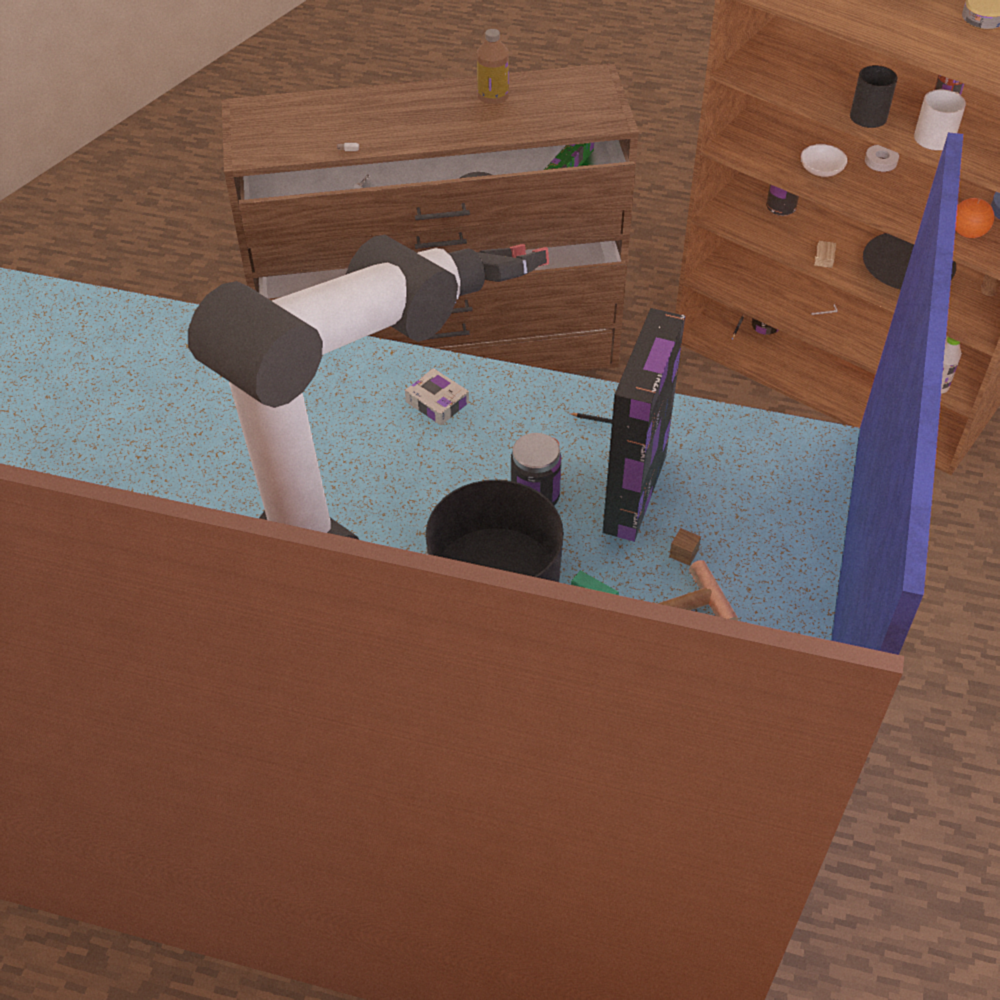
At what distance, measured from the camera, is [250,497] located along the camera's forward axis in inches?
84.17

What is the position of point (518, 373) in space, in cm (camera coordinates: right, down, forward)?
(3.2, -21.7, 230.9)

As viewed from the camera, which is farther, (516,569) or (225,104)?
(225,104)

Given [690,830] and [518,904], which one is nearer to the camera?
[690,830]

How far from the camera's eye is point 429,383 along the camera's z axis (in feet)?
7.39

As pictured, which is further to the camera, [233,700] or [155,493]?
[155,493]

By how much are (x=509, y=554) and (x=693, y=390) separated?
1.50 metres

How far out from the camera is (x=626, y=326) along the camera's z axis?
3.59 m

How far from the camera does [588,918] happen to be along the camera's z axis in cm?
191.6

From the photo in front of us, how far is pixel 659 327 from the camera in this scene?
6.334ft

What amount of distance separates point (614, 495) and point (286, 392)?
623mm

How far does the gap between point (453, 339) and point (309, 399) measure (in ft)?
3.54

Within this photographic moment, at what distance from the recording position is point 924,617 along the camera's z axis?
2990 millimetres

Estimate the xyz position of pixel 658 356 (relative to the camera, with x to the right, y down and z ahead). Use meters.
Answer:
(0.223, -0.202, 1.893)

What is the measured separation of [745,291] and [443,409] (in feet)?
4.58

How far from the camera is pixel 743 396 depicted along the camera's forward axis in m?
3.42

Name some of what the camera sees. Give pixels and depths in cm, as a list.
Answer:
- box (437, 396): 223.4 cm
- jar (538, 464): 203.1 cm

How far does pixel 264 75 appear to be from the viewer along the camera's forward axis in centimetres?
433.3
